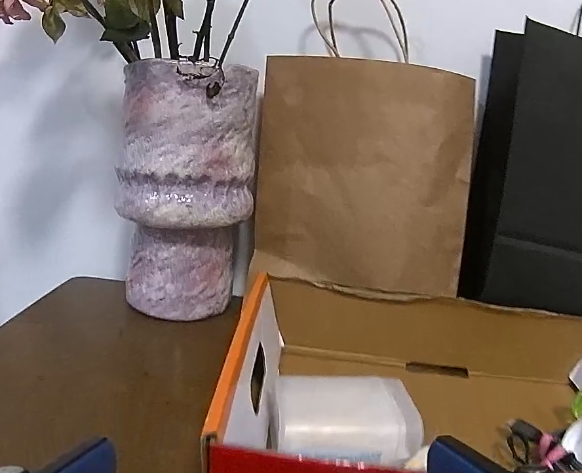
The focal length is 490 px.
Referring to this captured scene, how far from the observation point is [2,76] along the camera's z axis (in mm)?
535

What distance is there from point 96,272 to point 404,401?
0.433 metres

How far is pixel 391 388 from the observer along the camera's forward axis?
0.290 meters

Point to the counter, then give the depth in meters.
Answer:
[65, 355], 0.367 meters

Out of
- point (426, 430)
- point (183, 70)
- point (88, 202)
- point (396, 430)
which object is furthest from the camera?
point (88, 202)

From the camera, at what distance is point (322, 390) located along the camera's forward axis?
283mm

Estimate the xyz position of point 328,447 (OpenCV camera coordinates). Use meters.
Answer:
(0.021, 0.112, 0.246)

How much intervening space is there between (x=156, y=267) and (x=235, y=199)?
0.319 ft

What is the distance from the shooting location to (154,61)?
1.262 ft

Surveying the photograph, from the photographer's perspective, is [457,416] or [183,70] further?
[183,70]

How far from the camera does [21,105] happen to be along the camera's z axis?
541mm

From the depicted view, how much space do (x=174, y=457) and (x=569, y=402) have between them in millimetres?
343

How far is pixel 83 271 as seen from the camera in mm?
577

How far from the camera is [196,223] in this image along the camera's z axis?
1.367 feet

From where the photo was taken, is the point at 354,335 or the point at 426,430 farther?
the point at 354,335

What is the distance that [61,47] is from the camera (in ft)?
1.711

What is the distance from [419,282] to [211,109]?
245 mm

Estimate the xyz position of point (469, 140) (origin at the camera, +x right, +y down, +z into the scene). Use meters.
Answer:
(0.170, -0.096, 0.444)
